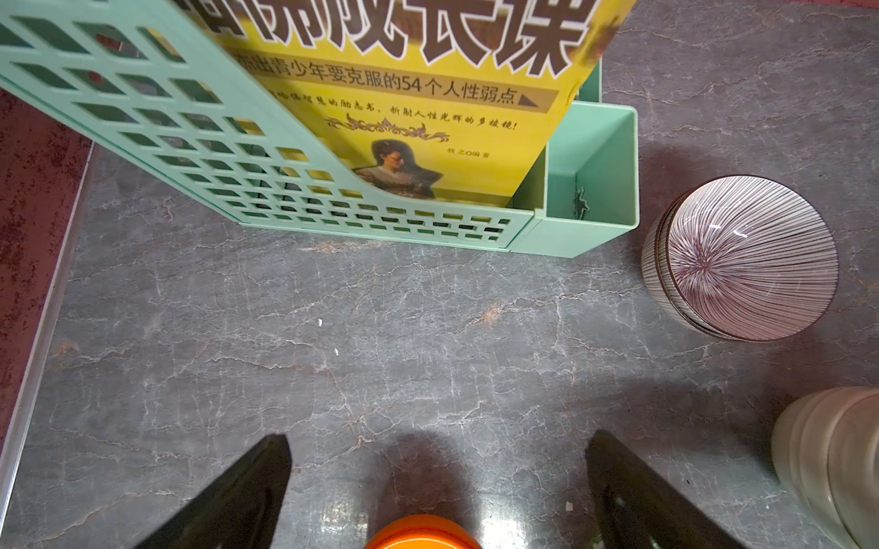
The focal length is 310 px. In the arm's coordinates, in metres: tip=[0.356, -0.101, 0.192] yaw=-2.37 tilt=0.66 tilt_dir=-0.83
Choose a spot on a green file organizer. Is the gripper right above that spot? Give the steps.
Green file organizer: at (142, 119)
Spot straight below the gripper: (431, 373)
Gap right in the image: about -0.138 m
Gap up in the image: about 0.125 m
Image right, in the arm's axes = (cos(yaw), sin(yaw)) = (cos(-2.37), sin(-2.37)) = (-0.717, -0.697)
Image up, in the arm's axes = (-sin(yaw), cos(yaw)) = (0.697, -0.717)
Move = gap right * image right + gap up * image up = -0.138 * (-0.717, -0.697) + 0.125 * (0.697, -0.717) = (0.186, 0.007) m
New position = tip + move = (0.356, -0.101) + (0.186, 0.007) = (0.542, -0.094) m
Length of the move = sqrt(0.186^2 + 0.007^2) = 0.186 m
Lined up (within 0.02 m)? 0.186 >= 0.02, so no
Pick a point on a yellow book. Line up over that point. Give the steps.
Yellow book: at (428, 119)
Spot straight below the gripper: (431, 373)
Gap right in the image: about -0.003 m
Gap up in the image: about 0.127 m
Image right, in the arm's axes = (cos(yaw), sin(yaw)) = (cos(-2.37), sin(-2.37)) = (-0.717, -0.697)
Image up, in the arm's axes = (-sin(yaw), cos(yaw)) = (0.697, -0.717)
Move = gap right * image right + gap up * image up = -0.003 * (-0.717, -0.697) + 0.127 * (0.697, -0.717) = (0.091, -0.089) m
New position = tip + move = (0.356, -0.101) + (0.091, -0.089) = (0.447, -0.190) m
Length of the move = sqrt(0.091^2 + (-0.089)^2) = 0.127 m
Lined up before moving (within 0.02 m)? 0.127 >= 0.02, so no
